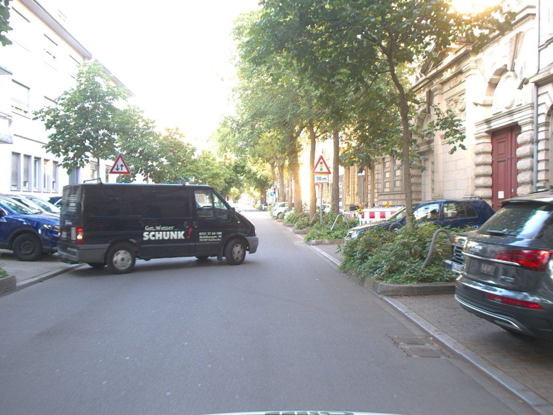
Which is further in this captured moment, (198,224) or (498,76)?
(498,76)

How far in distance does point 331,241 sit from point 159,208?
30.1 feet

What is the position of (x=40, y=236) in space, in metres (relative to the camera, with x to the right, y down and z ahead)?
(-5.87, 0.69, 13.93)

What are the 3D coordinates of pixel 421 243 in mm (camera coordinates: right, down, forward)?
(2705, 637, 10437)

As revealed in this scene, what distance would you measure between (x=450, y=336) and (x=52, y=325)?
16.8ft

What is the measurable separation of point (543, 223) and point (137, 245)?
9599 millimetres

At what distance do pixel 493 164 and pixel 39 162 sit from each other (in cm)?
2251

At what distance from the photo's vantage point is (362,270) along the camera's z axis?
1118cm

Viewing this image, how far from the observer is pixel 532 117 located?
1712 cm

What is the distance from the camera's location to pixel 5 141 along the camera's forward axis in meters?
22.4

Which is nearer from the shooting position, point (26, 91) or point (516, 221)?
point (516, 221)

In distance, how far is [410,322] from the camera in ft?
24.8

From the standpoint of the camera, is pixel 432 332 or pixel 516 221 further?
pixel 432 332

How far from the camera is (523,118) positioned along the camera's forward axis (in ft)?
58.6

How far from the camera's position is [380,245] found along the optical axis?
12.6 metres

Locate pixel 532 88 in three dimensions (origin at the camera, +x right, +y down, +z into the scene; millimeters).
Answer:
(7944, -3514, 17271)

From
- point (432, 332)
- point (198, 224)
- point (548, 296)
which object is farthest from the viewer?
point (198, 224)

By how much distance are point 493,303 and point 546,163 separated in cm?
1290

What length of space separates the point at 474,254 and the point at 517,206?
2.17 feet

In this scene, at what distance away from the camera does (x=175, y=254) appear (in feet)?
43.3

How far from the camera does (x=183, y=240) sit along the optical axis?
13.2 metres

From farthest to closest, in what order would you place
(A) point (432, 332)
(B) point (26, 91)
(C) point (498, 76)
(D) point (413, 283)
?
(B) point (26, 91), (C) point (498, 76), (D) point (413, 283), (A) point (432, 332)

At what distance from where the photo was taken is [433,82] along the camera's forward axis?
25802 millimetres
